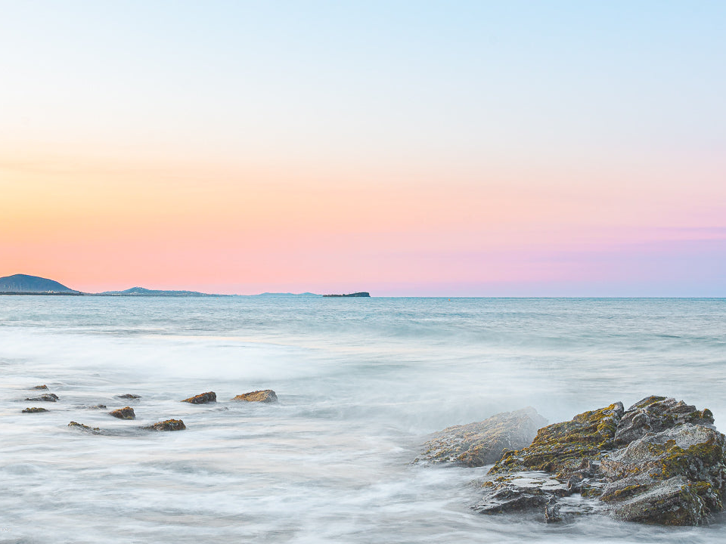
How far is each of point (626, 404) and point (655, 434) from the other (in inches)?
370

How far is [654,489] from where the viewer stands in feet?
21.6

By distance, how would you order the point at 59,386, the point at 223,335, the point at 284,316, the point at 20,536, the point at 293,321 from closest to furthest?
the point at 20,536
the point at 59,386
the point at 223,335
the point at 293,321
the point at 284,316

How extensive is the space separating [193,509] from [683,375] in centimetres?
1953

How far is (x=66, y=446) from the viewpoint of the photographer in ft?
30.7

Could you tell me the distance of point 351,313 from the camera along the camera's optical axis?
7561 cm

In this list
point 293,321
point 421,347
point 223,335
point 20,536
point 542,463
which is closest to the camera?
point 20,536

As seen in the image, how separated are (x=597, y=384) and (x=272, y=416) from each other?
11.1 meters

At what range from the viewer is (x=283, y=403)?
14.9 m

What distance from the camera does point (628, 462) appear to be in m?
7.22

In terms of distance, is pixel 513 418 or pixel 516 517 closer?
pixel 516 517

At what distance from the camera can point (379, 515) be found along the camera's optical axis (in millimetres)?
6853

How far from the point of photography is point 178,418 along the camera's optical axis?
12.4 m

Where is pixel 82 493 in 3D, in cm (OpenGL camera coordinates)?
(-330, -260, -723)

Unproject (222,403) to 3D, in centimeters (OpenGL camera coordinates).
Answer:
(-325, -306, -1430)

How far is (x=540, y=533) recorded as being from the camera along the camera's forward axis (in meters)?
6.18

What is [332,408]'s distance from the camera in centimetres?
1481

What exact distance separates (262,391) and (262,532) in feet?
29.6

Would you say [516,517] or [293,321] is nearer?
[516,517]

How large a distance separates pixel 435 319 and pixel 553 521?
5242 centimetres

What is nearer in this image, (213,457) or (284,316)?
(213,457)

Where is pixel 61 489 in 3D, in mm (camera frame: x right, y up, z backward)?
(-3590, -2592, -7335)

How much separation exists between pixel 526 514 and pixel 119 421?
25.9 feet
